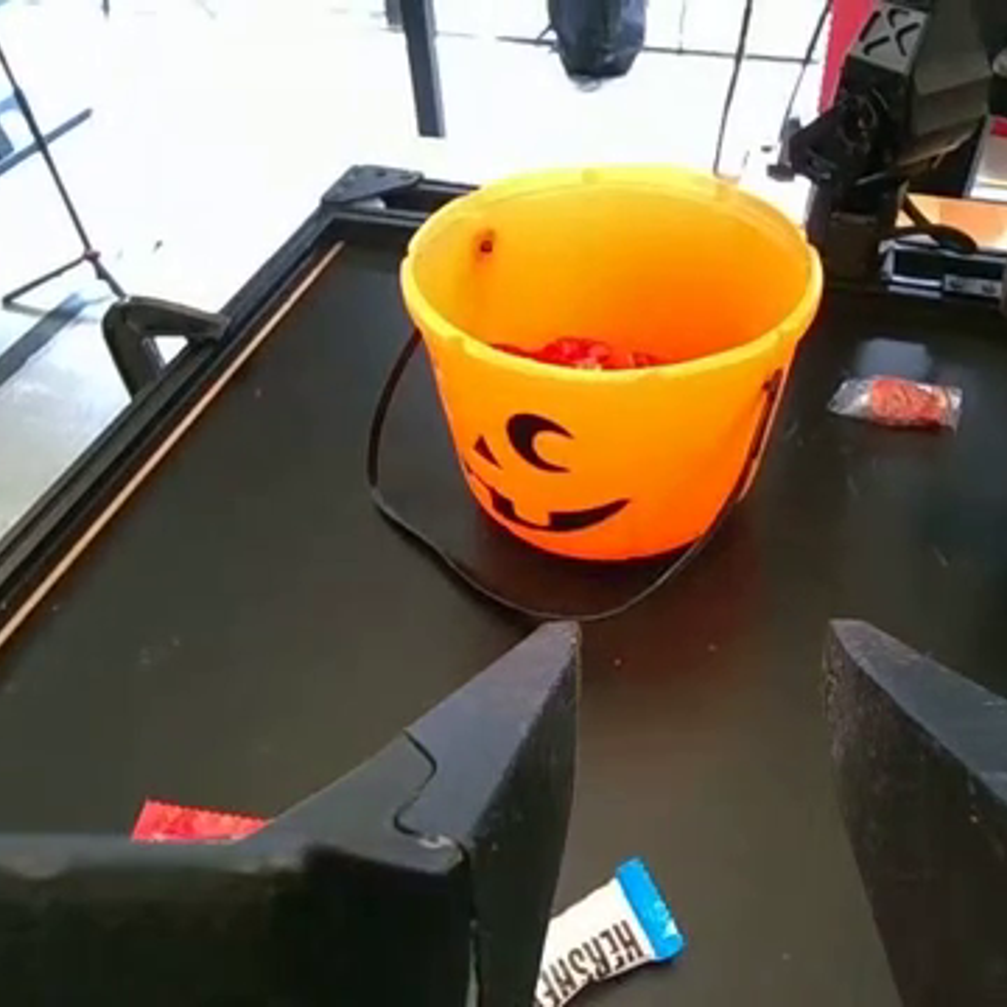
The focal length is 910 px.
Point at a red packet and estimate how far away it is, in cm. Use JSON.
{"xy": [174, 815], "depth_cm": 34.3}
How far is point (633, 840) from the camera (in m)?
0.349
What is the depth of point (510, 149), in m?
2.631
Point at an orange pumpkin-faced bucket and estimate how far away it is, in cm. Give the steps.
Position in the image: (641, 261)
Endpoints: (573, 171), (699, 536)
Span in the image = sqrt((699 - 573)^2 + (536 - 171)^2) = 386 px
Physical span ≈ 19.1 cm
Distance from the camera = focal length * physical span / span in the image = 910 * 19.1 / 386 = 45.0 cm
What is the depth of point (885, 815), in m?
0.084
